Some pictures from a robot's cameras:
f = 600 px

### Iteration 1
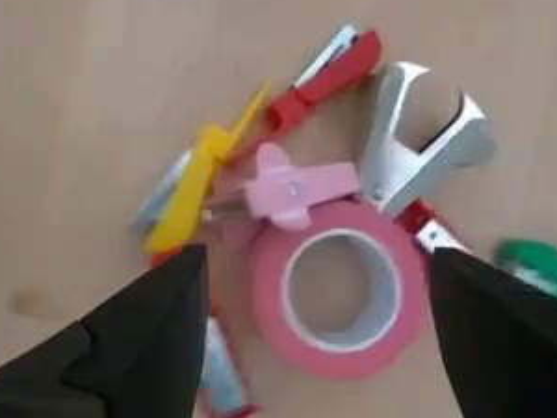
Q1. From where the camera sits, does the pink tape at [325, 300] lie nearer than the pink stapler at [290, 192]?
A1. no

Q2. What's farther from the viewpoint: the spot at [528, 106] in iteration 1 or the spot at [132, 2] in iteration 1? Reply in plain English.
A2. Probably the spot at [528, 106] in iteration 1.


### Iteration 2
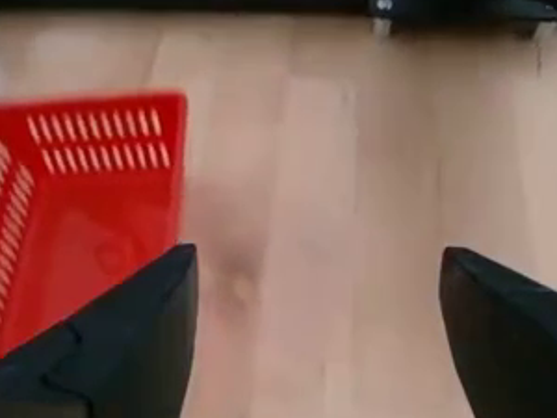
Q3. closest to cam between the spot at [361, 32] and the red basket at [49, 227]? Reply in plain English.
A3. The red basket at [49, 227], I think.

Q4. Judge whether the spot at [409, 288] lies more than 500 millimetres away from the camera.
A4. no


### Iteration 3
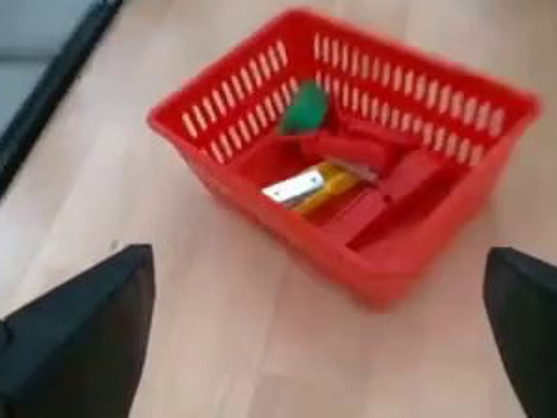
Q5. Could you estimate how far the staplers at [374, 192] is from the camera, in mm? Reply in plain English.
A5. 308 millimetres from the camera.

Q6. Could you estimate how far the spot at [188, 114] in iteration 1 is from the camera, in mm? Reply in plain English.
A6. About 220 millimetres from the camera.

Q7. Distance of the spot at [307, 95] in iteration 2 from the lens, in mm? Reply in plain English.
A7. Roughly 386 millimetres from the viewpoint.

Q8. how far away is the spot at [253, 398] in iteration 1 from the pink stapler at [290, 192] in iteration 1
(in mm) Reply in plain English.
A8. Around 76 millimetres, point to point.

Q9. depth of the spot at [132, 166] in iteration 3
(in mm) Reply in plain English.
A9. I'd say 360 millimetres.

